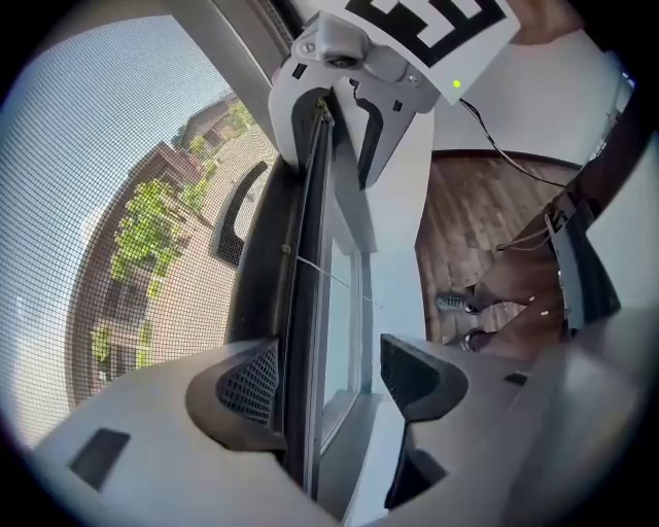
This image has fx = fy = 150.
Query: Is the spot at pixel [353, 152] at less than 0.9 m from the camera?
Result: Yes.
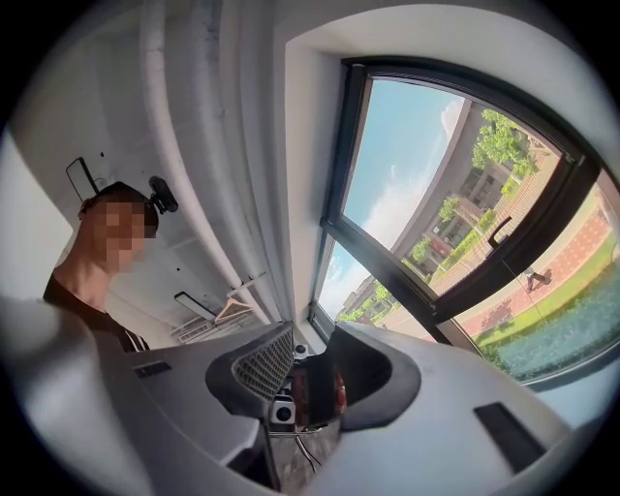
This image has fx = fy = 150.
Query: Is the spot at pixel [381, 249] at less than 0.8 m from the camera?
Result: Yes.
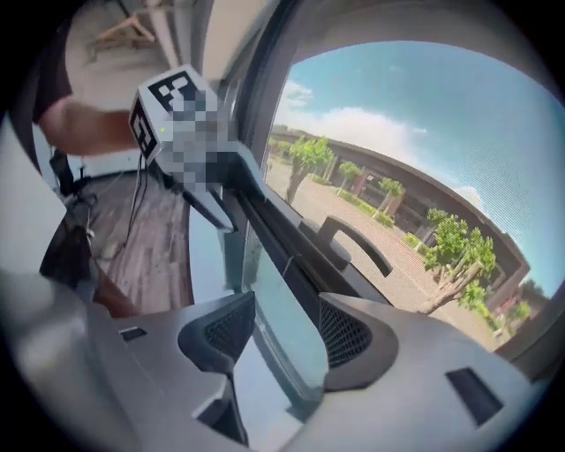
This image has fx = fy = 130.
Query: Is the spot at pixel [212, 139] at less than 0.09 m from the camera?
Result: No.
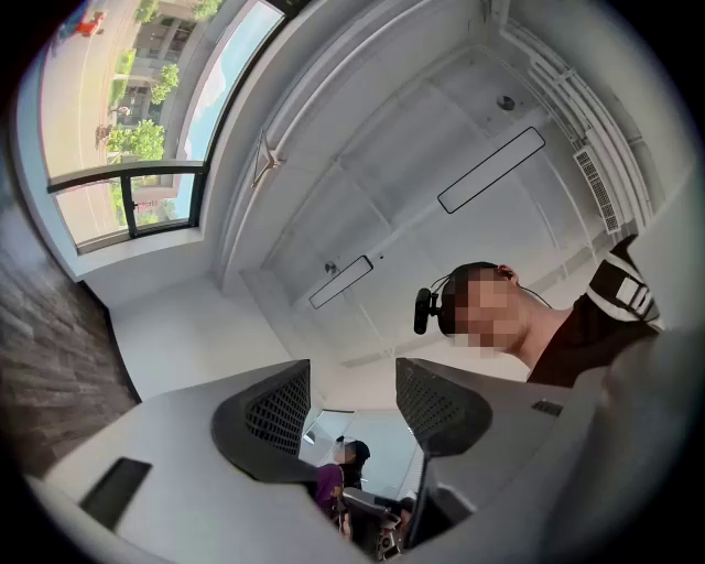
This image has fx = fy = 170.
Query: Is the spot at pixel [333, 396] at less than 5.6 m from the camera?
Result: Yes.
